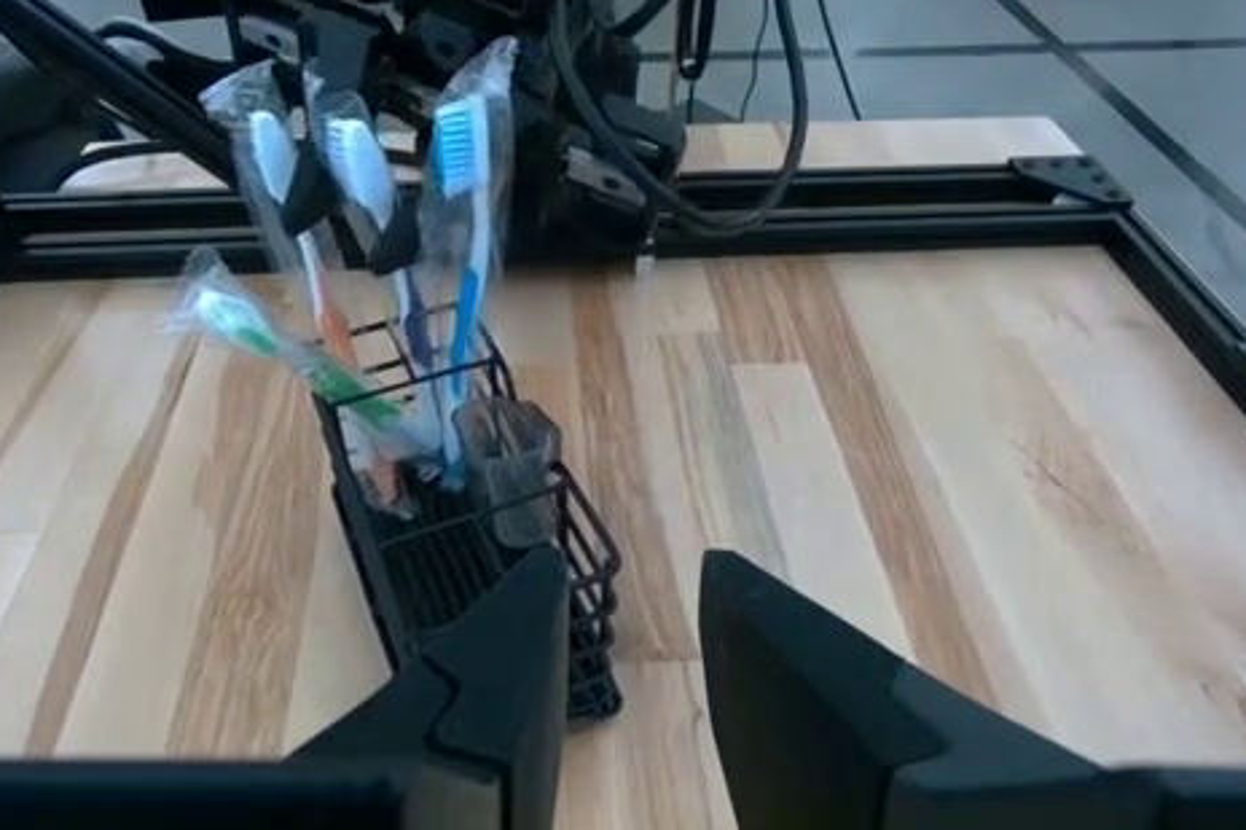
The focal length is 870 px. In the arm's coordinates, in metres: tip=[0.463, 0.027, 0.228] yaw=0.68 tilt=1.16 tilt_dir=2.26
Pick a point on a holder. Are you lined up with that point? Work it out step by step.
Holder: pixel (433, 562)
Spot straight below the gripper: below the picture
Error right in the picture ≈ -0.059 m
Error up in the picture ≈ 0.142 m
Picture right, in the arm's axes = (cos(yaw), sin(yaw)) = (cos(0.68), sin(0.68)) = (0.778, 0.629)
Picture up, in the arm's axes = (-sin(yaw), cos(yaw)) = (-0.629, 0.778)
Move = error right × picture right + error up × picture up = -0.059 × (0.778, 0.629) + 0.142 × (-0.629, 0.778) = (-0.135, 0.073) m
Goal = tip + move = (0.463, 0.027) + (-0.135, 0.073) = (0.328, 0.100) m
Length of the move = √((-0.135)² + 0.073²) = 0.153 m
Lined up (within 0.02 m)? 0.153 ≥ 0.02, so no
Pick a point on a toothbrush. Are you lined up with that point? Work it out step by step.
Toothbrush: pixel (463, 127)
Spot straight below the gripper: below the picture
Error right in the picture ≈ -0.042 m
Error up in the picture ≈ 0.212 m
Picture right, in the arm's axes = (cos(yaw), sin(yaw)) = (cos(0.68), sin(0.68)) = (0.778, 0.629)
Picture up, in the arm's axes = (-sin(yaw), cos(yaw)) = (-0.629, 0.778)
Move = error right × picture right + error up × picture up = -0.042 × (0.778, 0.629) + 0.212 × (-0.629, 0.778) = (-0.166, 0.139) m
Goal = tip + move = (0.463, 0.027) + (-0.166, 0.139) = (0.297, 0.166) m
Length of the move = √((-0.166)² + 0.139²) = 0.217 m
Lined up (within 0.02 m)? 0.217 ≥ 0.02, so no
